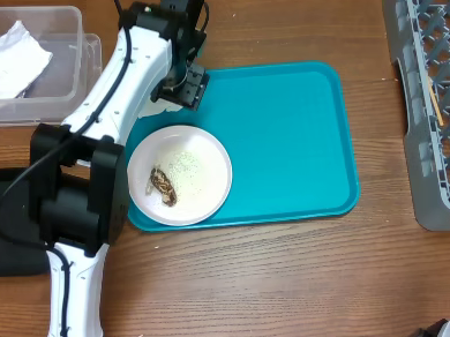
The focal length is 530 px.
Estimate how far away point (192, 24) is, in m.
0.75
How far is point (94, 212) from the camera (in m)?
0.54
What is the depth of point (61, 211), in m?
0.55
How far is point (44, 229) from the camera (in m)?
0.56
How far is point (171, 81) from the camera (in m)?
0.78
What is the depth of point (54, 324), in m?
0.64
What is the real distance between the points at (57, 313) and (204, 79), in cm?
42.4
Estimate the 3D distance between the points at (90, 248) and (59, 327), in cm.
14.3
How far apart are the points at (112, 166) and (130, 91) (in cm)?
10.2
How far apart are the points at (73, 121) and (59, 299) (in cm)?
21.9
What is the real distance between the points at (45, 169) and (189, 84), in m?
0.35
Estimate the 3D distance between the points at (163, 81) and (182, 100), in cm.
5.9
